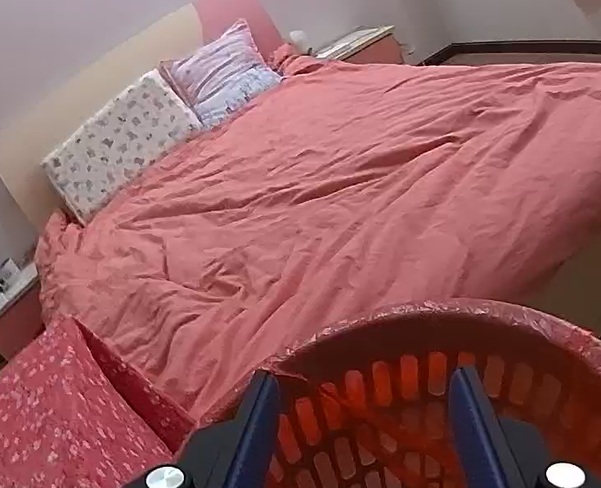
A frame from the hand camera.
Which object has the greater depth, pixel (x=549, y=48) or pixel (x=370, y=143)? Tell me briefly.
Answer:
Pixel (x=549, y=48) is farther.
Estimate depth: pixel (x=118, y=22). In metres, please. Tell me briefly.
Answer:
Close to 2.104 m.
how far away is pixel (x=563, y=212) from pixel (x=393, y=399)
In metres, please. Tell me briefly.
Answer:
0.501 m
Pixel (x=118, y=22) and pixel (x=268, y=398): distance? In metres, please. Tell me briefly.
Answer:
2.426 m or so.
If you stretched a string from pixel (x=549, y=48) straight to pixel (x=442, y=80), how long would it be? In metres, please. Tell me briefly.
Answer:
It comes to 1.493 m.
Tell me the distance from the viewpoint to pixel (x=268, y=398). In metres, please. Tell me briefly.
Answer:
It's about 0.108 m away.
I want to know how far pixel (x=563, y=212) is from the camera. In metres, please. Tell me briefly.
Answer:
Estimated at 0.666 m.
